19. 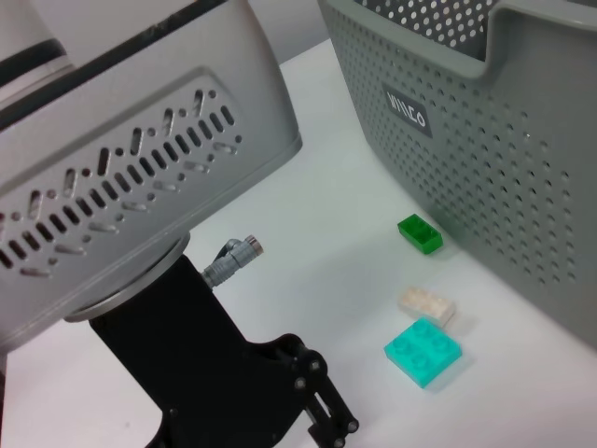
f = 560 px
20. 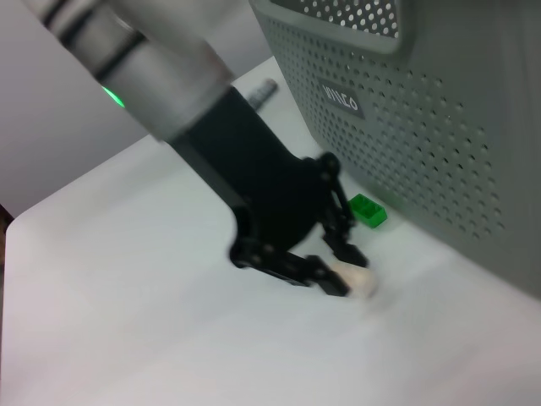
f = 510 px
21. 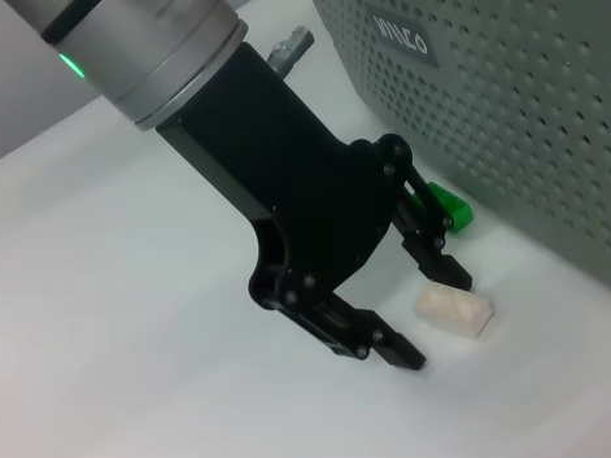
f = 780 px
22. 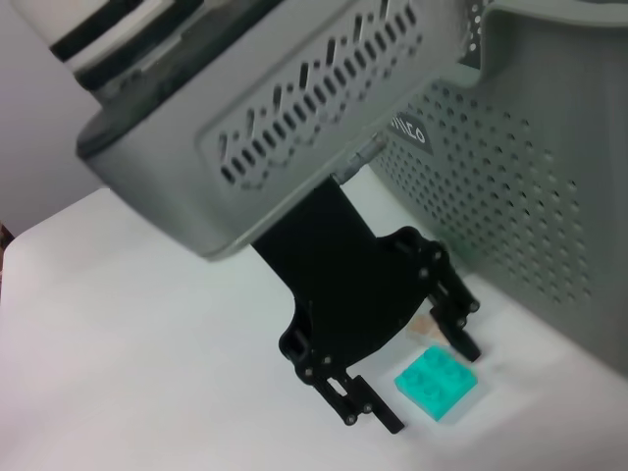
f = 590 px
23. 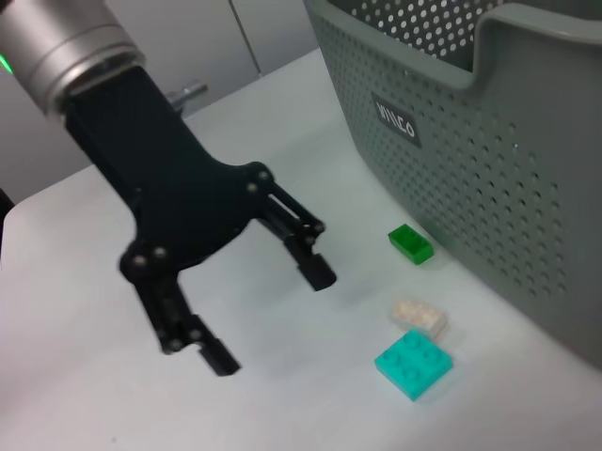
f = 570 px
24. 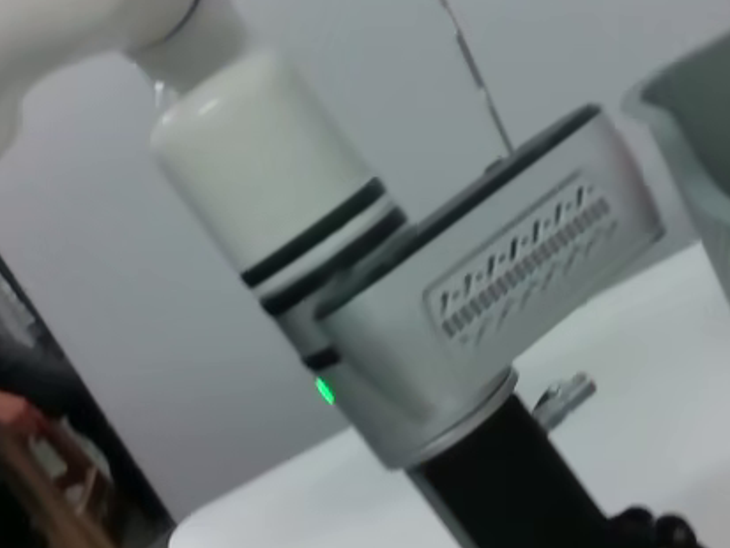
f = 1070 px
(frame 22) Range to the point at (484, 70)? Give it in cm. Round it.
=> Close to 22 centimeters.
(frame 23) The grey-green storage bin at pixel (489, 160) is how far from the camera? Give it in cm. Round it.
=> The grey-green storage bin at pixel (489, 160) sits about 26 centimeters away.
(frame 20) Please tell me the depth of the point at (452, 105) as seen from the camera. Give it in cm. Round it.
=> The point at (452, 105) sits about 23 centimeters away.
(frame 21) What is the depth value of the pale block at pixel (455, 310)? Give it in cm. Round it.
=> Estimated at 35 centimeters.
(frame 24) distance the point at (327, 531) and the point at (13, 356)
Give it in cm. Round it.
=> My estimate is 184 centimeters.
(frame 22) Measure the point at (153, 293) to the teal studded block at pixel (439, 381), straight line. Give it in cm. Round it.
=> It comes to 27 centimeters.
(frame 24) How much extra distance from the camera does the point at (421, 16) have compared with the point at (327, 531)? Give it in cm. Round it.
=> Looks like 13 centimeters.
